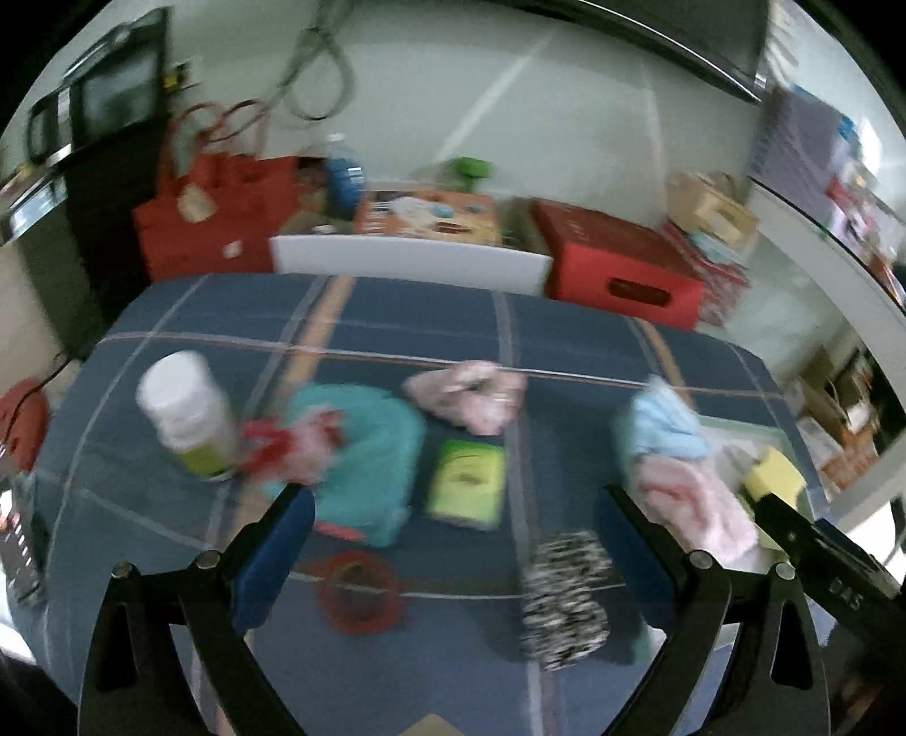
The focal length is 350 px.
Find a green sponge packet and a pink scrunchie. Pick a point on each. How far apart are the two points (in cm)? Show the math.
Green sponge packet: at (468, 482), depth: about 24.3 cm
Pink scrunchie: at (470, 391), depth: about 27.6 cm
Offset across the image: about 6.4 cm
Depth offset = 27.6 - 24.3 = 3.3 cm
Total distance = sqrt(offset across the image^2 + depth offset^2) = sqrt(6.4^2 + 3.3^2) = 7.2 cm
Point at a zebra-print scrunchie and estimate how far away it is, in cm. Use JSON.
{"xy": [567, 600], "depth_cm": 18.5}
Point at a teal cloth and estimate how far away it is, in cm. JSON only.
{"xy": [363, 453], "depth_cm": 17.9}
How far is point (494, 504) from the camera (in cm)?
23.6
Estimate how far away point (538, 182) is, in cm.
63.9
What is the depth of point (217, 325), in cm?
34.3
